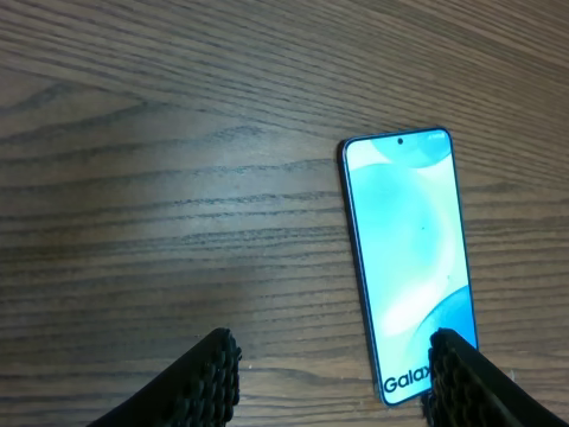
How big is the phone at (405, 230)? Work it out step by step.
Physical size ≈ 15.7 cm
Opposite edges: (392, 133), (428, 388)
Size in pixels = √((428 - 392)² + (388 - 133)²) = 258 px
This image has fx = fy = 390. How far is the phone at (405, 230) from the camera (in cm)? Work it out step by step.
Distance from the camera = focal length × physical size / size in pixels = 390 × 15.7 / 258 = 23.7 cm
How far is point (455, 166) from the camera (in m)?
0.241
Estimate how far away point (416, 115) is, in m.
0.240
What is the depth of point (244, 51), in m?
0.198
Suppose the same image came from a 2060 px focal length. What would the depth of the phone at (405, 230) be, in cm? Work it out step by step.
Distance from the camera = focal length × physical size / size in pixels = 2060 × 15.7 / 258 = 125.4 cm
